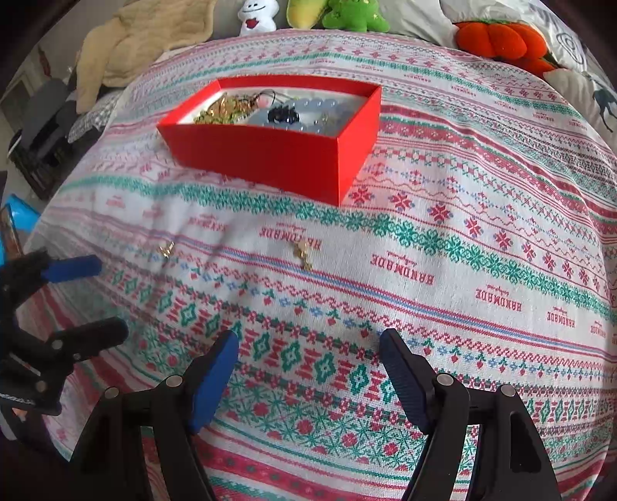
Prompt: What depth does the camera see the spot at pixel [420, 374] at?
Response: Roughly 3.0 inches.

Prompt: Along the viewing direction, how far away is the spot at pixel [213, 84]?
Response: Roughly 7.1 inches.

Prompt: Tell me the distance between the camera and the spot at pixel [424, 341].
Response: Roughly 4.6 inches.

